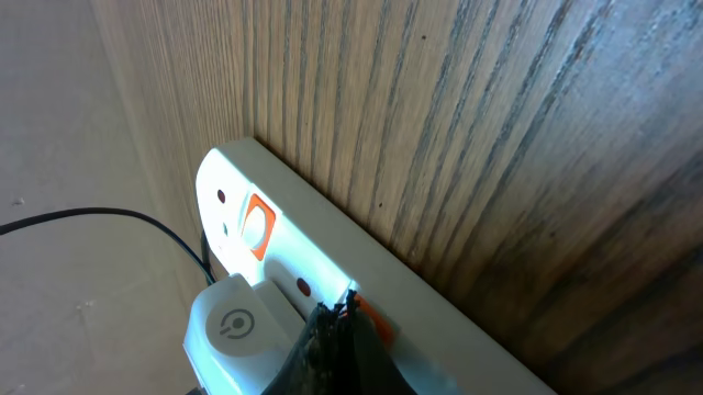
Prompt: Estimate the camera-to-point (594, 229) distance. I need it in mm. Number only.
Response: 66

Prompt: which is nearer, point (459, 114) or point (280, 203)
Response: point (459, 114)

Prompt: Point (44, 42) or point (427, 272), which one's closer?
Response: point (427, 272)

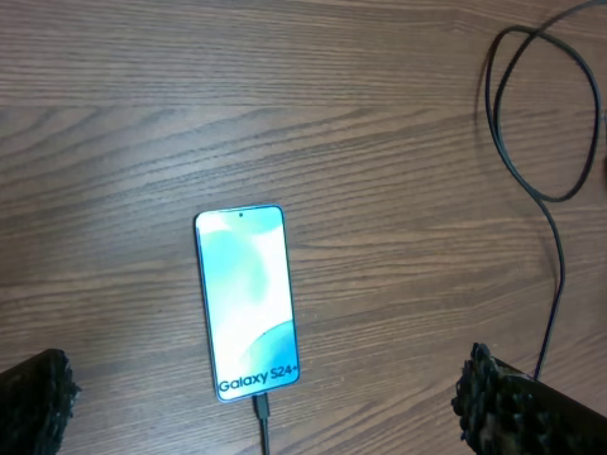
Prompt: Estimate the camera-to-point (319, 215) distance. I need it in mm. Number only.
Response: 374

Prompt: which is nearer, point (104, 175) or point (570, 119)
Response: point (104, 175)

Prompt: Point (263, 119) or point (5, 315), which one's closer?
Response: point (5, 315)

